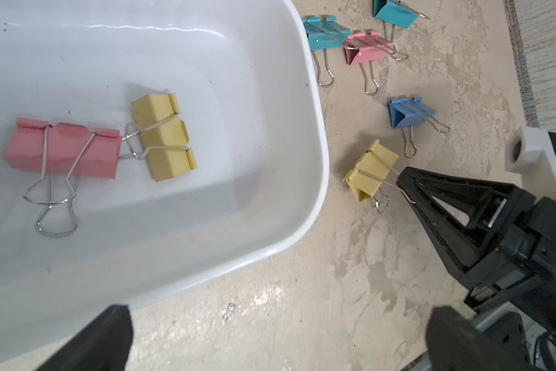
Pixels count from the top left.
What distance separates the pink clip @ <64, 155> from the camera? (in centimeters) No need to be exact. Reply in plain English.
Relative to the camera, the pink clip @ <64, 155> sits at a depth of 17 cm.
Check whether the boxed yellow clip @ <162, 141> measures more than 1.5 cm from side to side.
yes
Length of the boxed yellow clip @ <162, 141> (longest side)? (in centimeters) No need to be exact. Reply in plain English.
The overall length of the boxed yellow clip @ <162, 141> works out to 5 cm.
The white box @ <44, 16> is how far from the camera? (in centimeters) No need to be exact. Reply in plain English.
The white box @ <44, 16> appears at a camera distance of 18 cm.
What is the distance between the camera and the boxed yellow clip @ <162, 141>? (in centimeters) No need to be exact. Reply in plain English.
The distance from the camera to the boxed yellow clip @ <162, 141> is 19 cm.
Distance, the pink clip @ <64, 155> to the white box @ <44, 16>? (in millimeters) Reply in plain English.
From the pink clip @ <64, 155> to the white box @ <44, 16> it is 76 mm.
